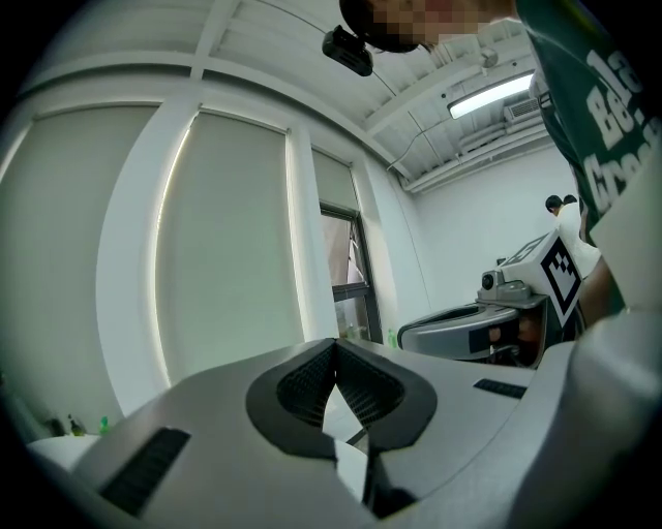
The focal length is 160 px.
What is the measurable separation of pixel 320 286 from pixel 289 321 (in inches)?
10.47

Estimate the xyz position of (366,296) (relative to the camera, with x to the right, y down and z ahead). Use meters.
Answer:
(0.320, 0.297, 1.431)

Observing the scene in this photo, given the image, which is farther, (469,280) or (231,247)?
(469,280)

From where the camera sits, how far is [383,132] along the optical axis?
1401 millimetres

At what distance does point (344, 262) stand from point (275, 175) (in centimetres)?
98.8

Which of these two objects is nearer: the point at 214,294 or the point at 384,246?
the point at 214,294

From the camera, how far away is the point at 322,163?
1.280 m

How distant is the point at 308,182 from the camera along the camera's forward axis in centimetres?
86.7

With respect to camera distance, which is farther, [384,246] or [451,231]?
[451,231]

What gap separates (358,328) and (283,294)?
96.2 centimetres

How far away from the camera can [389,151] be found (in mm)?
1681

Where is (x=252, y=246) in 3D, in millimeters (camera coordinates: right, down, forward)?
(-416, -95, 761)

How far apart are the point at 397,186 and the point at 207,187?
7.016 ft

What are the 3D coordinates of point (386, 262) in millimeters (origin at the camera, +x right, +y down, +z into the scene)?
(465, -13, 1309)

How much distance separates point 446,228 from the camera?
6.362 ft

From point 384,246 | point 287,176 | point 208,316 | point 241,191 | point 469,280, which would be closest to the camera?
point 208,316

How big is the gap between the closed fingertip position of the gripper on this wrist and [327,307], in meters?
0.666

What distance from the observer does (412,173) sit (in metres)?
2.039

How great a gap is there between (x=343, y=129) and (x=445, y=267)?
2.187 meters

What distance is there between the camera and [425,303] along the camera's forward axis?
1.665 metres

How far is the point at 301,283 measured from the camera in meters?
0.841

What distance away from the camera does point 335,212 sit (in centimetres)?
137.3

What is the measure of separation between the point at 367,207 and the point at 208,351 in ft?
5.173

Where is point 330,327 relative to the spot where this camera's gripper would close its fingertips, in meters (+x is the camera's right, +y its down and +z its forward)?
(-0.018, 0.258, 0.634)

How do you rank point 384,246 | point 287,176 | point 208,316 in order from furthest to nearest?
point 384,246 → point 287,176 → point 208,316

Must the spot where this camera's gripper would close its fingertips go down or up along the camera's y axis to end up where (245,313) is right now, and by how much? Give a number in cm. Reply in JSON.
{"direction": "down", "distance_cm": 18.2}

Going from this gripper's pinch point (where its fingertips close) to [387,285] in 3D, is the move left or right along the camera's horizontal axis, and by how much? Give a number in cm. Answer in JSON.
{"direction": "right", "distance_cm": 46.6}
